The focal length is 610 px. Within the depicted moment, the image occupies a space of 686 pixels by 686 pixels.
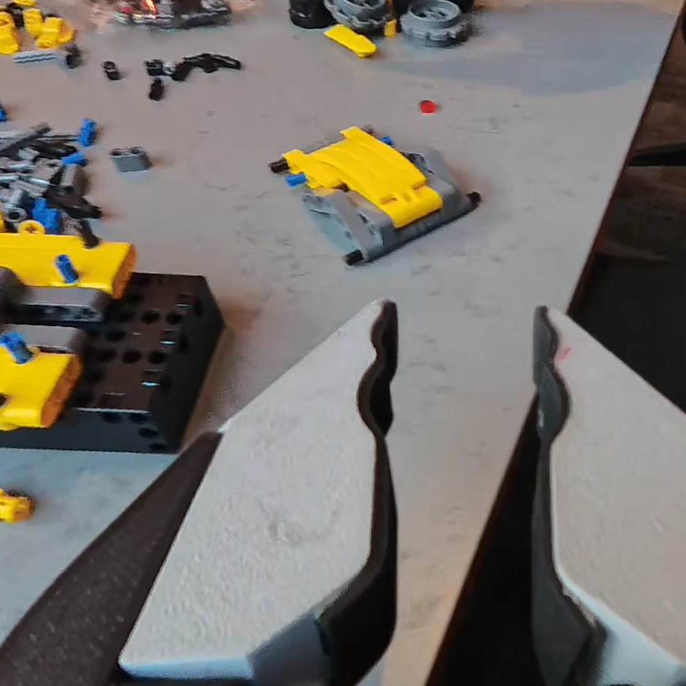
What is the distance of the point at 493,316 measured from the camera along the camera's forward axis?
0.229 m

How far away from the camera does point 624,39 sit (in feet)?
1.179

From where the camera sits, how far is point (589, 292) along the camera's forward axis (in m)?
0.348

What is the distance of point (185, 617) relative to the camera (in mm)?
72

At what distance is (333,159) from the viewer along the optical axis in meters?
0.277

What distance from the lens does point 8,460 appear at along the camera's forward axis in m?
0.215

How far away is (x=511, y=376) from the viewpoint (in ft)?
0.687
